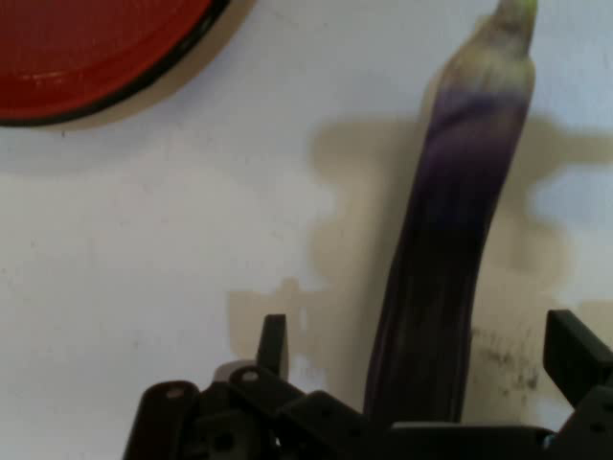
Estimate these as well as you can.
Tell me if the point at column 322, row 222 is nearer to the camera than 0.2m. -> No
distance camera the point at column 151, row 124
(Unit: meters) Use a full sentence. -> The point at column 151, row 124 has a depth from the camera of 0.259m.
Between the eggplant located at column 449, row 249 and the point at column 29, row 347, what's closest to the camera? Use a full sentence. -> The eggplant located at column 449, row 249 and the point at column 29, row 347 differ in depth, and the closer of them is the eggplant located at column 449, row 249.
